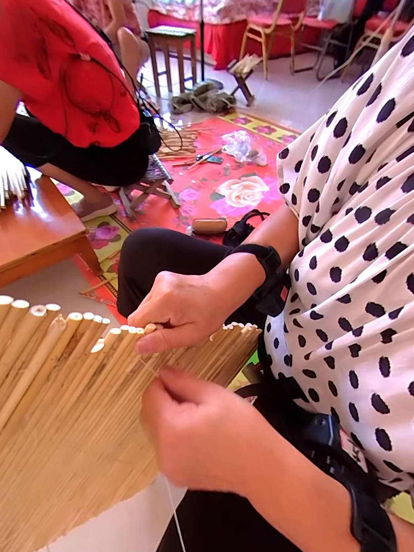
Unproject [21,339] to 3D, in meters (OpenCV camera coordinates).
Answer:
(-0.111, 0.038, 0.138)

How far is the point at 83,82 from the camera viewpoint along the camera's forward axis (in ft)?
2.30

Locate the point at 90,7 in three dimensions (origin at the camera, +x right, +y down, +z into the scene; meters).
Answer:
(-0.637, -1.459, 1.266)

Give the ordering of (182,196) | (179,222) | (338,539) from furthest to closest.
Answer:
(182,196)
(179,222)
(338,539)

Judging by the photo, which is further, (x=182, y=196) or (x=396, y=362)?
(x=182, y=196)

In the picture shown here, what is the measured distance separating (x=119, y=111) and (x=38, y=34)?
239mm

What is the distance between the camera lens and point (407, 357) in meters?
0.18

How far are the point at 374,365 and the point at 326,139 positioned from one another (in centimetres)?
23.6

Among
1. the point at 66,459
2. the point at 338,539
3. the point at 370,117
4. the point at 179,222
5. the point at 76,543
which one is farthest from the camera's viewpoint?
the point at 179,222

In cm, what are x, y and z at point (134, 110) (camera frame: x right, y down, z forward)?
(-26.1, -58.8, 82.9)

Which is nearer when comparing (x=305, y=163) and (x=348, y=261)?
(x=348, y=261)

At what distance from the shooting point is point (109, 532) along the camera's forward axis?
520mm

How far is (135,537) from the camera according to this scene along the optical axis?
0.52 meters

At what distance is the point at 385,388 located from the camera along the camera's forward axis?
0.19m

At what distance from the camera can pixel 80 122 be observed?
2.410 feet

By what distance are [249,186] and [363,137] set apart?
114.6 cm

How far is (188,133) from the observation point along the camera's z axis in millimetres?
1564

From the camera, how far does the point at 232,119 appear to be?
1.77 meters

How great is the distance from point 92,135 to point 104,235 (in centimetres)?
38.1

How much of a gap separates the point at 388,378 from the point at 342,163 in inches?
7.83

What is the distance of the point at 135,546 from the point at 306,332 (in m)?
0.64

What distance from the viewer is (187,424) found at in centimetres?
17.1

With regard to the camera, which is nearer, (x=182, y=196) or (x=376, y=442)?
(x=376, y=442)
